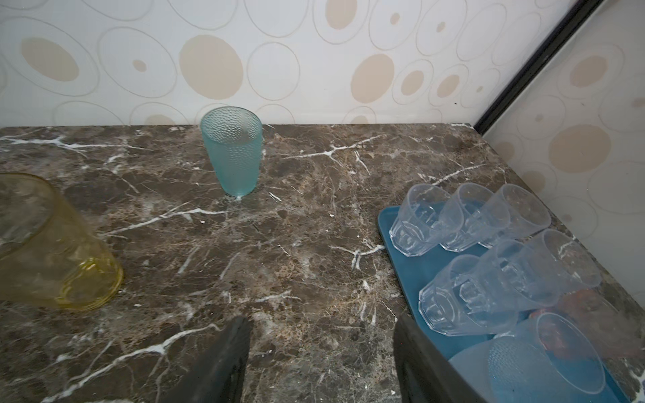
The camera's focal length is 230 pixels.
Estimate the distance between the camera and the blue tray. Give it in metres. Round it. Leave out the unit. -> 0.37
Quick check: width of the frosted tumbler at column 231, row 126 (metres)? Round it. Leave out the unit. -> 0.07
